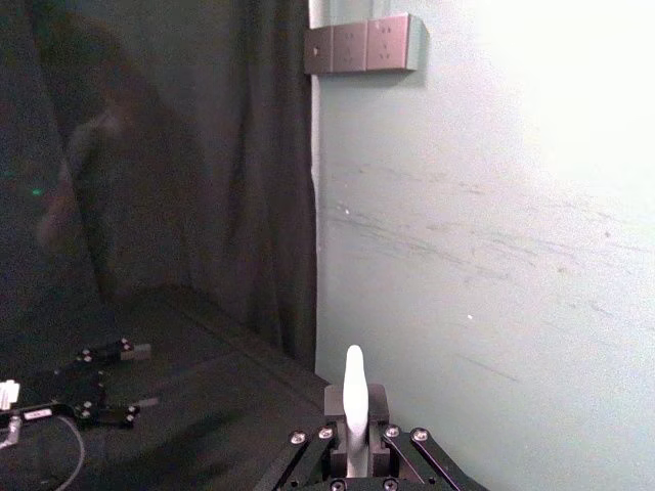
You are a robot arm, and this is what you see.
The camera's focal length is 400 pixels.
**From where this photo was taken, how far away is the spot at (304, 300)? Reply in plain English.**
The distance from the camera to the spot at (304, 300) comes out to 104.2 cm.

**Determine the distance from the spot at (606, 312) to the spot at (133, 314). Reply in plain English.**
A string stretched from the spot at (606, 312) to the spot at (133, 314) would measure 86.0 cm.

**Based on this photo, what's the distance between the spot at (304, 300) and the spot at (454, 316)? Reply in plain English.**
The direct distance between the spot at (304, 300) and the spot at (454, 316) works out to 39.5 cm.

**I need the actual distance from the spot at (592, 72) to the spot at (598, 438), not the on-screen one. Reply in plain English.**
The vector from the spot at (592, 72) to the spot at (598, 438) has a length of 57.8 cm.

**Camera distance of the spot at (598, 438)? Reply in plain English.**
The camera sees the spot at (598, 438) at a depth of 66.3 cm.

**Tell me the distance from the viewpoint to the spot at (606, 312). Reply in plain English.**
The depth of the spot at (606, 312) is 61.2 cm.

